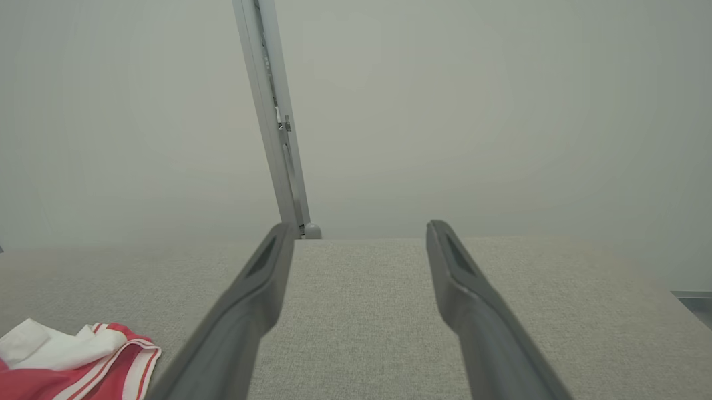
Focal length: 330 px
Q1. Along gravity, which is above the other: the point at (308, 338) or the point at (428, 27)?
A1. The point at (428, 27)

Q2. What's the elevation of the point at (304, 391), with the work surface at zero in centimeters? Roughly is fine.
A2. Around 0 cm

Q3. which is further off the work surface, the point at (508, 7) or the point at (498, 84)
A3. The point at (508, 7)

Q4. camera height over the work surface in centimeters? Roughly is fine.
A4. Around 23 cm

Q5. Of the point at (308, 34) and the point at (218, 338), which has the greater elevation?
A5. The point at (308, 34)

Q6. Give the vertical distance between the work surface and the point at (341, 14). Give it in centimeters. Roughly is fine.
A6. Around 33 cm

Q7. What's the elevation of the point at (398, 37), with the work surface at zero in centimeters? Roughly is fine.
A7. Around 28 cm

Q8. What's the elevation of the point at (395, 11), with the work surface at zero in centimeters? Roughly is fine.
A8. Around 32 cm

